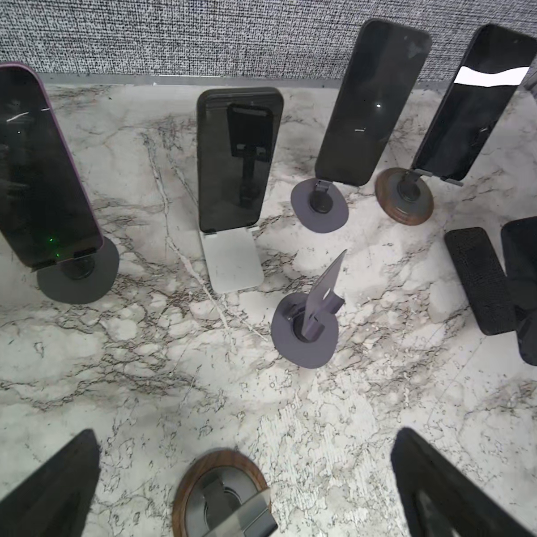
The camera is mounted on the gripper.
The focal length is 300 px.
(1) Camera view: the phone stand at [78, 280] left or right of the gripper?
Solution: My answer: left.
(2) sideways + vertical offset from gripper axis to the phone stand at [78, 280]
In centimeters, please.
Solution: You'd move 18 centimeters to the left and 7 centimeters down.
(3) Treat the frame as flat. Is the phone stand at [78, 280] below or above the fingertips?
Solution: In the frame, the phone stand at [78, 280] is above the fingertips.
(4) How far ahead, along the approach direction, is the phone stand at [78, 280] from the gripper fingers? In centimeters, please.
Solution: About 24 centimeters.
